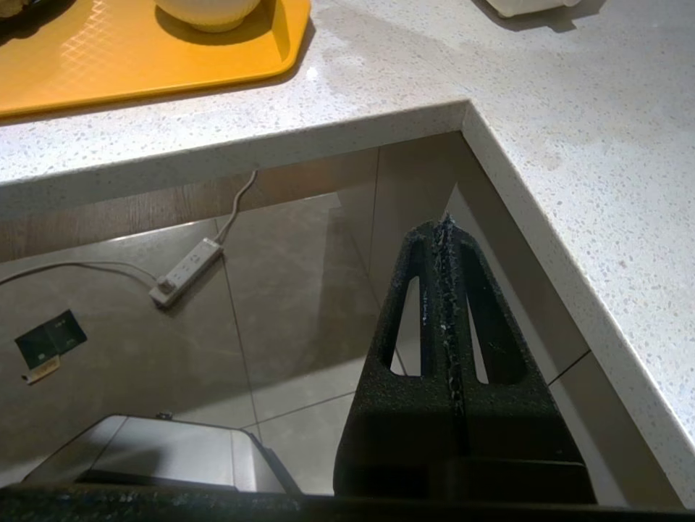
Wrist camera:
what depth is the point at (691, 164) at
about 0.36 meters

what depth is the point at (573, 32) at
about 0.45 meters

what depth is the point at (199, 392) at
about 1.11 meters

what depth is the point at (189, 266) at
about 1.26 meters

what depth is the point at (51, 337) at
about 1.16 meters

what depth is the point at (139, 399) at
about 1.10 meters

